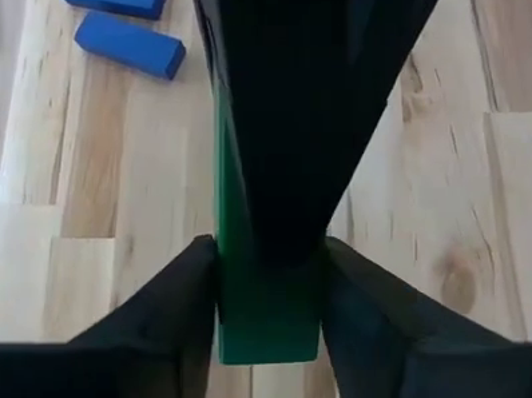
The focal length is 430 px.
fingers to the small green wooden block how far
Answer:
0.7 in
